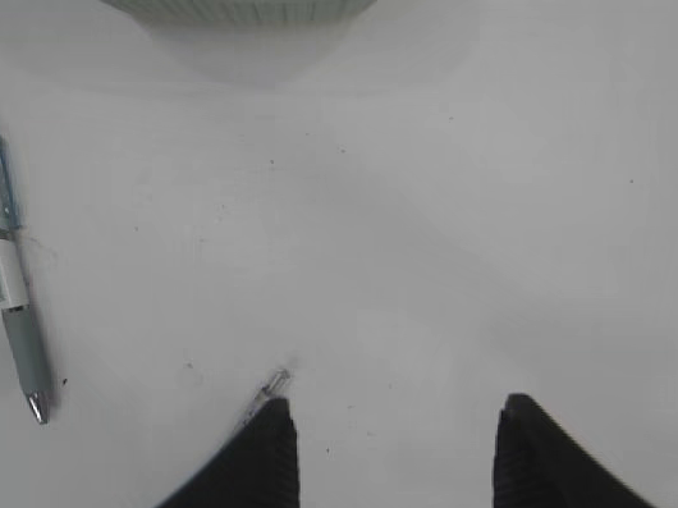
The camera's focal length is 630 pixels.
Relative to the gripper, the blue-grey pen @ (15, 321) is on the left.
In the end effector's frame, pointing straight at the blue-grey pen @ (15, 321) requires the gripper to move down.
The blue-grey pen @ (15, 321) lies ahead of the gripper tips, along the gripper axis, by 16 centimetres.
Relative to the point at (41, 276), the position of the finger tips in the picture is lower.
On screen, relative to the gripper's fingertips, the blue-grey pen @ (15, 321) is higher.
